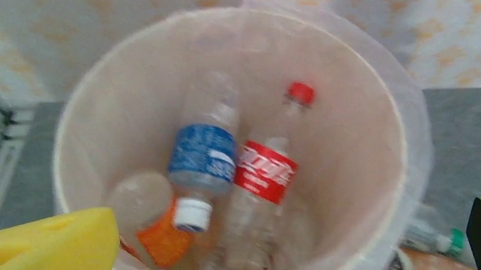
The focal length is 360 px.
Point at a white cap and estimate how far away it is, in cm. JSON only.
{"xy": [193, 212], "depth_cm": 30.9}
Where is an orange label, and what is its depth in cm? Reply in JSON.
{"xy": [166, 244], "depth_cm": 31.9}
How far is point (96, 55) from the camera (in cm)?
54.1
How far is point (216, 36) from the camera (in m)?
0.368
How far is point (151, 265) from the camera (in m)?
0.325
